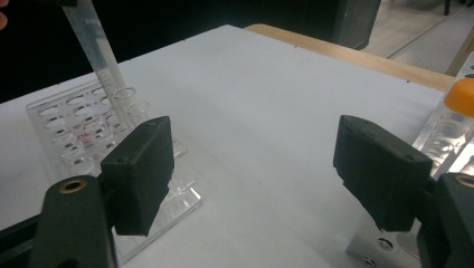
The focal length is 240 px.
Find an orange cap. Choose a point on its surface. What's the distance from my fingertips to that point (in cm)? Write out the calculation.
Where the fingertips would meet: at (256, 148), depth ≈ 11.2 cm
Orange cap: at (460, 96), depth ≈ 11.5 cm
Ahead = object depth - fingertip depth = 11.5 - 11.2 = 0.3 cm
Right of the fingertips ≈ 9.7 cm
Down from the fingertips ≈ -2.4 cm
Total distance = √(ahead² + right² + down²) = √(0.3² + 9.7² + (-2.4)²) = 10.0 cm
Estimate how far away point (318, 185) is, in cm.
22.9
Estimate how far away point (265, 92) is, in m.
0.354
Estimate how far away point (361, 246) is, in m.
0.167
